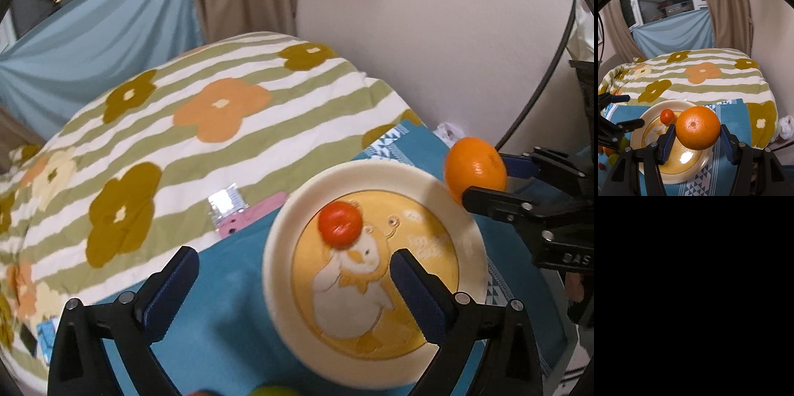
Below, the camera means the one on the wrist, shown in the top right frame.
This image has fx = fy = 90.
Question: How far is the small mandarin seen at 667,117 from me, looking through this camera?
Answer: 206 mm

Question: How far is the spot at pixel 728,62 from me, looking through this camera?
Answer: 745 mm

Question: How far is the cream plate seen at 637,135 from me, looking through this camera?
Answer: 190 mm

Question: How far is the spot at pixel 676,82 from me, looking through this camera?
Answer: 654 mm

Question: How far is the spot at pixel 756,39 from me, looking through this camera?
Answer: 722 mm

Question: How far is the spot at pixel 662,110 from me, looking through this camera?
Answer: 242 mm

